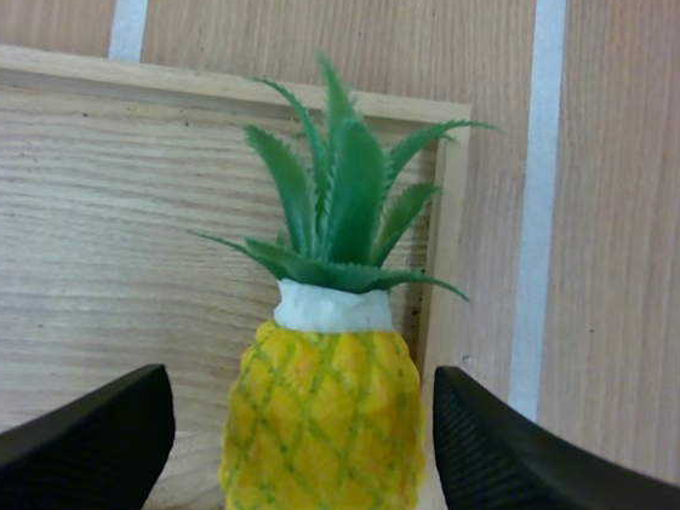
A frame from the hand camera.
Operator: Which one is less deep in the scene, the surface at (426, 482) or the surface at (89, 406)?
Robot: surface at (89, 406)
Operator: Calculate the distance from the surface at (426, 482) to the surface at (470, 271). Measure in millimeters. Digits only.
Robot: 76
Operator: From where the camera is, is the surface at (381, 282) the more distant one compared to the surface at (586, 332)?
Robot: No.
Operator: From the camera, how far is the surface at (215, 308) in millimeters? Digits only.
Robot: 169
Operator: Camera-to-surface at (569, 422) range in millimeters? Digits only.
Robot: 175
